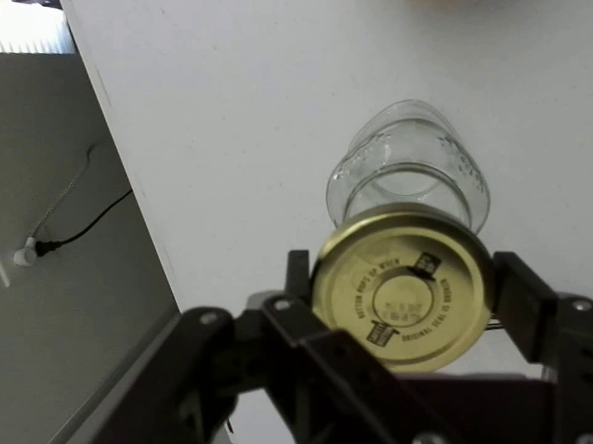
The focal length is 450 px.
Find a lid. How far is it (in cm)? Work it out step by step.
Pixel: (404, 266)
Edge pixels: (334, 233), (480, 334)
Span in pixels = √((480 − 334)² + (334 − 233)²) = 178 px
True span ≈ 6.3 cm
Depth = focal length × true span / span in pixels = 450 × 6.3 / 178 = 15.9 cm
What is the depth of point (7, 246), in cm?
71.6
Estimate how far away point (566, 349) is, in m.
0.096
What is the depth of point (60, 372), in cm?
78.9
